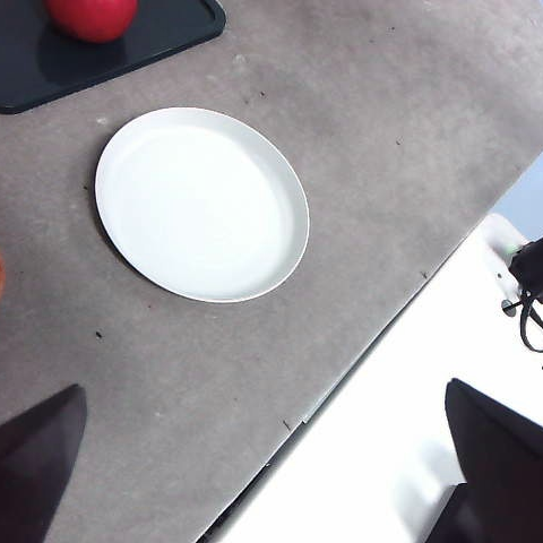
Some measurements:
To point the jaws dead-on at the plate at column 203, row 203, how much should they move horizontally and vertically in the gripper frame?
Left by 0.058 m; down by 0.030 m
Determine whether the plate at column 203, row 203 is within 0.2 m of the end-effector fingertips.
No
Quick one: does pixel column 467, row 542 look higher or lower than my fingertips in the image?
Lower
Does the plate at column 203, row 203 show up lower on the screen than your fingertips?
No
